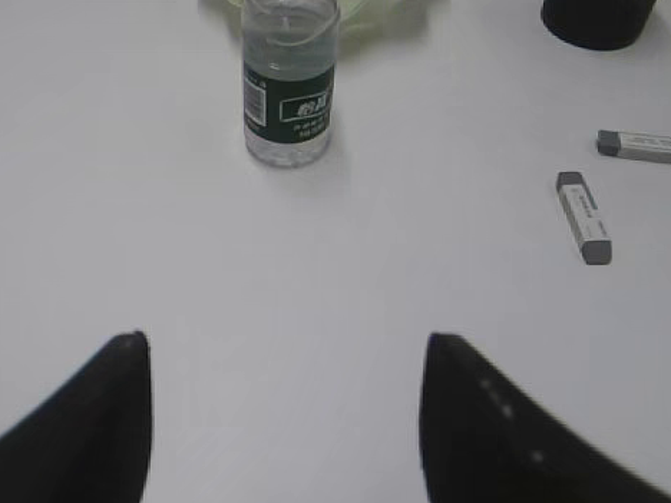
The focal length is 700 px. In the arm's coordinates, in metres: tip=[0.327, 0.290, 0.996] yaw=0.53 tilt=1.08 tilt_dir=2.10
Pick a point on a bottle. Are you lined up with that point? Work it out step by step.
Bottle: pixel (291, 13)
Where the gripper would land if lowered straight down: below the image
Error right in the image: about 0.009 m
Error up in the image: about 0.284 m
Image right, in the arm's axes = (cos(yaw), sin(yaw)) = (cos(0.53), sin(0.53)) = (0.863, 0.506)
Image up, in the arm's axes = (-sin(yaw), cos(yaw)) = (-0.506, 0.863)
Move = error right * image right + error up * image up = 0.009 * (0.863, 0.506) + 0.284 * (-0.506, 0.863) = (-0.136, 0.250) m
New position = tip + move = (0.327, 0.290) + (-0.136, 0.250) = (0.191, 0.540) m
Distance to move = sqrt((-0.136)^2 + 0.250^2) = 0.285 m
Lined up (within 0.02 m)? 0.285 >= 0.02, so no
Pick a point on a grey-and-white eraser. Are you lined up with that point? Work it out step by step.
Grey-and-white eraser: pixel (578, 202)
Where the gripper would land if lowered straight down: below the image
Error right in the image: about 0.192 m
Error up in the image: about 0.237 m
Image right, in the arm's axes = (cos(yaw), sin(yaw)) = (cos(0.53), sin(0.53)) = (0.863, 0.506)
Image up, in the arm's axes = (-sin(yaw), cos(yaw)) = (-0.506, 0.863)
Move = error right * image right + error up * image up = 0.192 * (0.863, 0.506) + 0.237 * (-0.506, 0.863) = (0.046, 0.302) m
New position = tip + move = (0.327, 0.290) + (0.046, 0.302) = (0.373, 0.592) m
Distance to move = sqrt(0.046^2 + 0.302^2) = 0.305 m
Lined up (within 0.02 m)? 0.305 >= 0.02, so no
